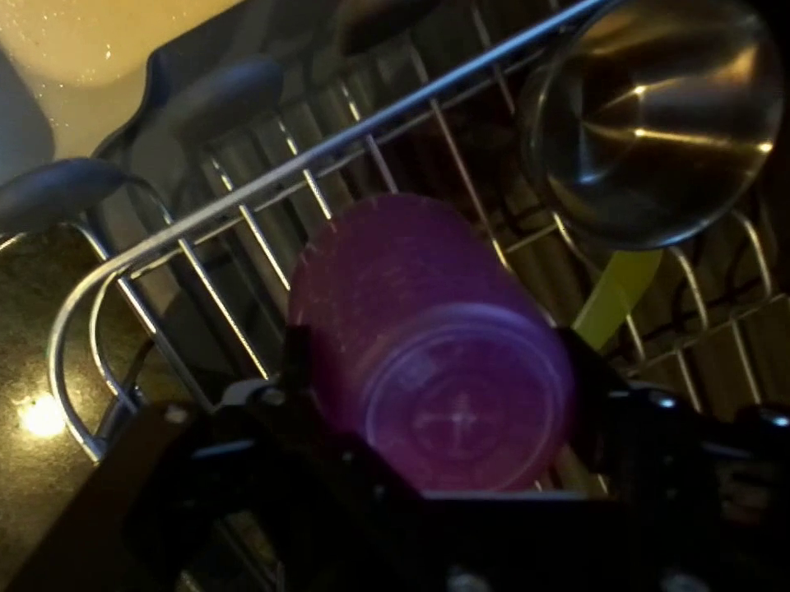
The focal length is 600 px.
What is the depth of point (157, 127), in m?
0.267
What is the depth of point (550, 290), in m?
0.295
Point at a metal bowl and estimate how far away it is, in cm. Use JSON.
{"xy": [666, 123], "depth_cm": 23.8}
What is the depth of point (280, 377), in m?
0.134
